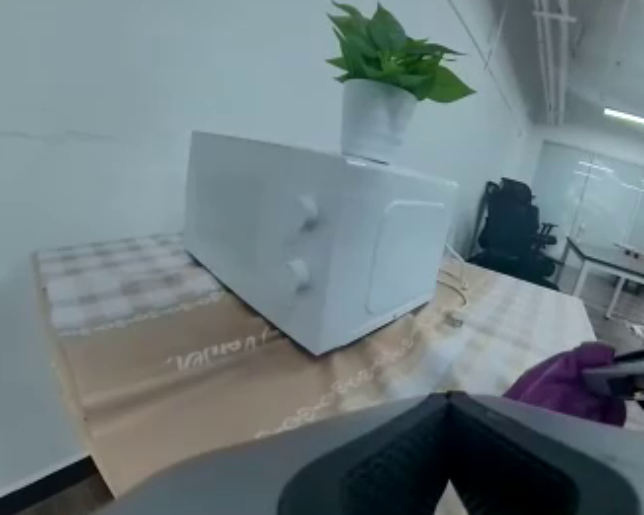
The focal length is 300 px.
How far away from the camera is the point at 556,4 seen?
150.6cm

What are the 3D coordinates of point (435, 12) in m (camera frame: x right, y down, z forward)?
(0.543, -1.468, 1.377)

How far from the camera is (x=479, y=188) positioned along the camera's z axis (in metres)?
2.964

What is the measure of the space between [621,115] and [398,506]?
20.447 ft

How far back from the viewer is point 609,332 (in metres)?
1.928

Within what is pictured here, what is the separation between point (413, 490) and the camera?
0.256 ft

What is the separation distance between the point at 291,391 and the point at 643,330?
12.444 ft

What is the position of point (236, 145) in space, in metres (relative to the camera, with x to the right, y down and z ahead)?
(-0.138, -0.169, 0.467)

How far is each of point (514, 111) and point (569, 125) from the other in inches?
82.34

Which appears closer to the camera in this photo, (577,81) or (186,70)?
(186,70)

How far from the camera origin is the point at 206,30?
0.754 metres

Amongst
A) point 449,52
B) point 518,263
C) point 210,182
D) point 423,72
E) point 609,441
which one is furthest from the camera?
point 518,263

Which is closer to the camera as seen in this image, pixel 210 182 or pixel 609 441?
pixel 609 441

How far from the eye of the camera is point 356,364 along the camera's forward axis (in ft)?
1.285

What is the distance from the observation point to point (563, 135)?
3.940 m

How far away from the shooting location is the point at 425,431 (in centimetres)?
8.5

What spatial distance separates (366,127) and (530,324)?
52.5cm

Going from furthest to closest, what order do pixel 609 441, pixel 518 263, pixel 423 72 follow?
pixel 518 263, pixel 423 72, pixel 609 441

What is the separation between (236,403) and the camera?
0.316 metres

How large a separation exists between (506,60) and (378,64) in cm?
328.4

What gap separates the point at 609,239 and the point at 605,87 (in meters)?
2.827

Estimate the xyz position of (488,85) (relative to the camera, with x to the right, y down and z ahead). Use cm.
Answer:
(146.7, -169.3, 228.2)
